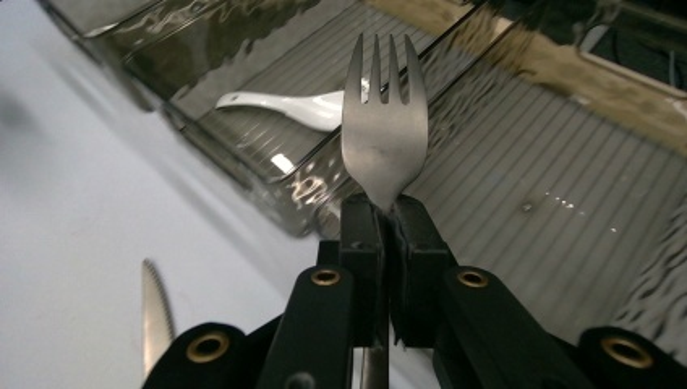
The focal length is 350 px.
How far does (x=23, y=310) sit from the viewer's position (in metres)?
0.229

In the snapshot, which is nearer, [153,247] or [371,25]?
[153,247]

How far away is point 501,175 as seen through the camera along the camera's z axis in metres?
0.257

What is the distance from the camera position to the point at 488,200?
0.248 m

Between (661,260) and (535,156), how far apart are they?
0.099m

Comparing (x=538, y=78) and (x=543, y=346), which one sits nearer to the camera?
(x=543, y=346)

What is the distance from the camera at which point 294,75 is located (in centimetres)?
31.9

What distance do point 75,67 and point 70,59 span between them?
0.64 inches

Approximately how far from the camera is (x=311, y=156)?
0.183m

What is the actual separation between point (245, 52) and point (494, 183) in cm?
25.1

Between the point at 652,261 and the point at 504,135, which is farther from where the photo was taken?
the point at 504,135

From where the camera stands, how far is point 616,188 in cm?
24.6

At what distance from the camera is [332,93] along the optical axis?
29.9 centimetres

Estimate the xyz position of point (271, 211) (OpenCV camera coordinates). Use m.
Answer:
(-0.047, 0.010, 0.232)

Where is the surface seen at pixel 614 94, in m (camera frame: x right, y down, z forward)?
(0.212, -0.079, 0.271)

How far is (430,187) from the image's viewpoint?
25.5 cm

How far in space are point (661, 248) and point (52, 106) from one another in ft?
1.605

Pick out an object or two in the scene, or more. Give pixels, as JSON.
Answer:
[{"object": "metal fork", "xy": [386, 138]}]
